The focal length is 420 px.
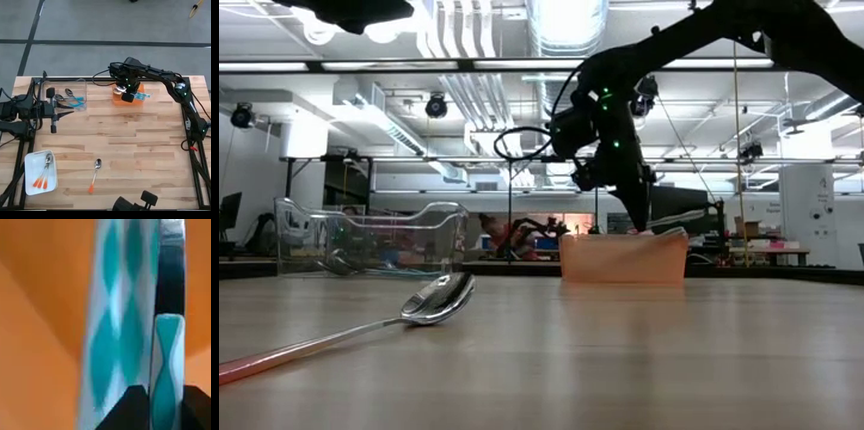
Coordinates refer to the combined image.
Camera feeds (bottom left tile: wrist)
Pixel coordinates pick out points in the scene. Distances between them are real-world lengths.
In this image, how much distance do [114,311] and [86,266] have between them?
2.06 inches

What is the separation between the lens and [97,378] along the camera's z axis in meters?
0.126

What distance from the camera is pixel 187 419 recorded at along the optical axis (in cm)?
9.3

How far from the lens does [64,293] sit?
0.176m

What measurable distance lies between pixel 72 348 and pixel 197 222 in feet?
0.253

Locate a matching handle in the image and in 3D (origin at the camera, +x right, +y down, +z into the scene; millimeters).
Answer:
(123,277), at (6, -14, 122)

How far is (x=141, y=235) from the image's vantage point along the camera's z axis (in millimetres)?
122

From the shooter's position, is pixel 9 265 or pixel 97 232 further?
pixel 9 265

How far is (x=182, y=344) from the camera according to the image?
9.6cm

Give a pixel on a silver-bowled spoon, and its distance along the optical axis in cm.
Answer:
(165, 353), 9.5 cm

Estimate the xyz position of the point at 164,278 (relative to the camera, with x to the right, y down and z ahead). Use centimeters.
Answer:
(1.4, -1.1, 9.7)

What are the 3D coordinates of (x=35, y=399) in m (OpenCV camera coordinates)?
(-0.033, 0.037, 0.203)

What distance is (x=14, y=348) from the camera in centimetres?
18.7

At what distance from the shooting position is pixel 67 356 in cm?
19.2

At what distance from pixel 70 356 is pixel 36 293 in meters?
0.035

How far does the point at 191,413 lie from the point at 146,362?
3.7 centimetres

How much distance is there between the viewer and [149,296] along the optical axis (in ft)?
0.408
